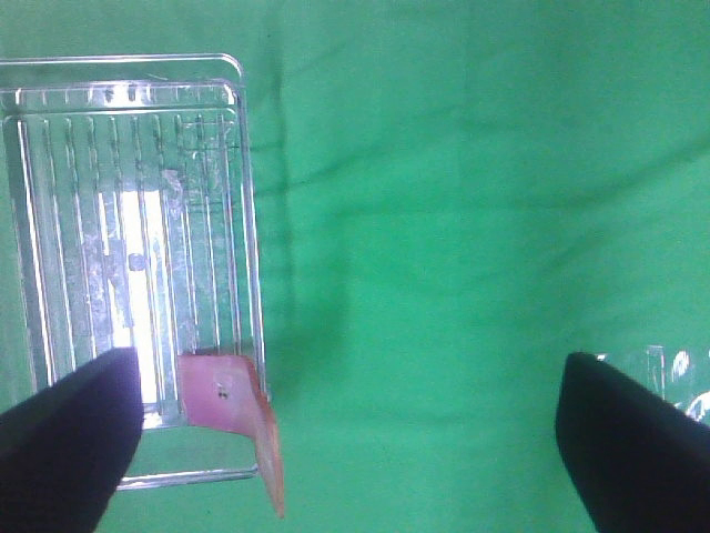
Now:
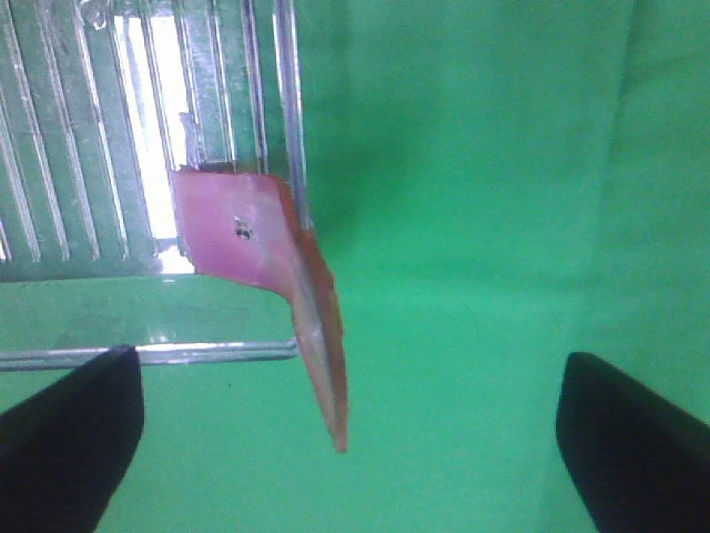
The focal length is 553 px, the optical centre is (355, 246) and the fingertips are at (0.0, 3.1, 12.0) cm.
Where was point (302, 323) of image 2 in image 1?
[262, 454]
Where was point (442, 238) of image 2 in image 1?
[358, 392]
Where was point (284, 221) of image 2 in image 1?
[250, 385]
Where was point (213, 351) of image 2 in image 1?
[202, 476]
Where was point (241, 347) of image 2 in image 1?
[221, 472]
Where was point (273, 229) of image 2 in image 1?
[243, 391]
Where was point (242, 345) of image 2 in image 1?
[221, 471]
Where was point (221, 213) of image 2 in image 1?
[209, 382]
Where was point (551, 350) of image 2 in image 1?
[439, 470]
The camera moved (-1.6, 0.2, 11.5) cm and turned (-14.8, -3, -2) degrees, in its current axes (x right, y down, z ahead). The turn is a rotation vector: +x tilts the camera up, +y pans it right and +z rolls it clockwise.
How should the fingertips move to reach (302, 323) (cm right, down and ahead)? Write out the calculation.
Match in image 1: (262, 454)
Lens distortion: small, but there's too little parallax to triangulate reliably
Estimated depth: about 14.0 cm
Right of the camera = (x - centre x) * depth / focal length = (302 - 355) * 14.0 / 553 = -1.3 cm
Down from the camera = (y - centre y) * depth / focal length = (323 - 246) * 14.0 / 553 = 1.9 cm
From the fingertips = (right, down, depth) - fingertips = (-1.3, 1.9, 14.0) - (0.0, 3.1, 12.0) = (-1.3, -1.2, 2.0) cm
Would the fingertips close on that exact spot? no
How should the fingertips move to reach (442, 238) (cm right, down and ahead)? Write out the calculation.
Match in image 1: (358, 392)
Lens distortion: small
With the camera's turn undone = (358, 392) rotated by (14.8, 3, 2) degrees = (384, 247)
Shift in x = 384 - 442 = -58 px
Pixels from centre = 384 - 355 = 29 px
Depth = (focal length * move right - pixels from centre * move ahead) / shift = (553 * (-1.6) - 29 * 11.5) / (-58) = (-884.8 - 333.5) / (-58) = -1218.3 / (-58) = 21.0 cm
Right of the camera = (x - centre x) * depth / focal length = (442 - 355) * 21.0 / 553 = 3.3 cm
Down from the camera = (y - centre y) * depth / focal length = (238 - 246) * 21.0 / 553 = -0.3 cm
From the fingertips = (right, down, depth) - fingertips = (3.3, -0.3, 21.0) - (0.0, 3.1, 12.0) = (3.3, -3.4, 9.0) cm
Would the fingertips close on that exact spot? no
